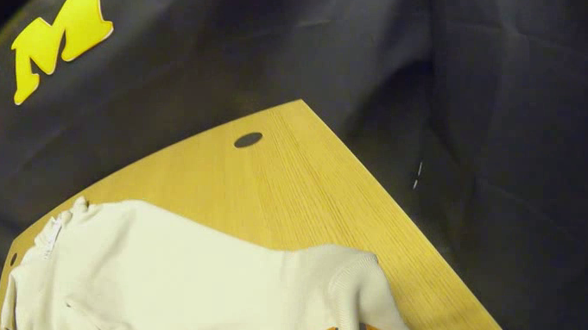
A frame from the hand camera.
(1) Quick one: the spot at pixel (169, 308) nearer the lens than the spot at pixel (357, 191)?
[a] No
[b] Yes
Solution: [b]
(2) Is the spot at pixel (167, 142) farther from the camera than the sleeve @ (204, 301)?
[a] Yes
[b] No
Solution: [a]
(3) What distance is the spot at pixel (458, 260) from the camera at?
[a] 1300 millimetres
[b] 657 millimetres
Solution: [b]
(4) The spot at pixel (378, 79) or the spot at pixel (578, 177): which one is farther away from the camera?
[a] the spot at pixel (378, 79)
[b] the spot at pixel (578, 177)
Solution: [a]
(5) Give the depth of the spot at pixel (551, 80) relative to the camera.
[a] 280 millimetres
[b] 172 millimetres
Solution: [a]
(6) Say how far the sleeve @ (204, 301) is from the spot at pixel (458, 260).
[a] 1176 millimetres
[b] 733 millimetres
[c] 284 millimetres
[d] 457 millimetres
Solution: [b]
